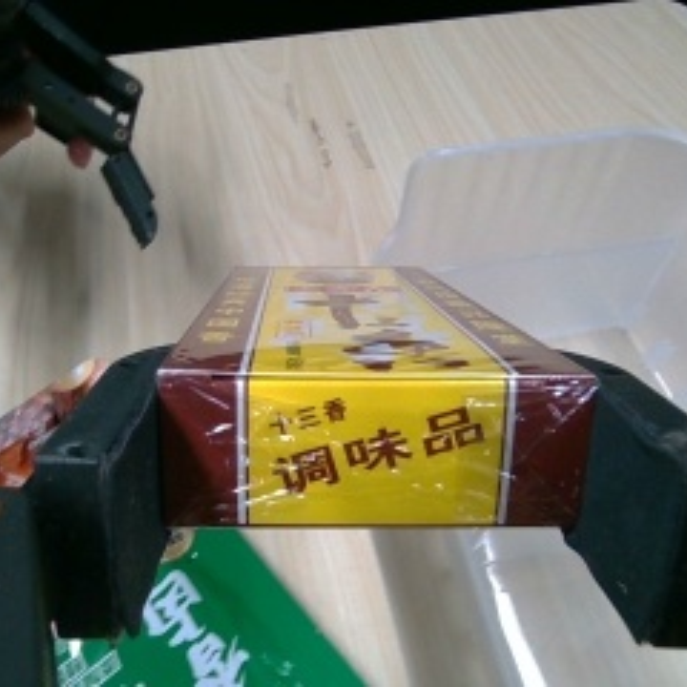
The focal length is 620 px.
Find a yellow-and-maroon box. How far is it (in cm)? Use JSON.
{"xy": [370, 407], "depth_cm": 7.6}
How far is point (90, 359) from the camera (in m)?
0.31
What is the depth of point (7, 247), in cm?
35.3
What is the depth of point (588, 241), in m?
0.28
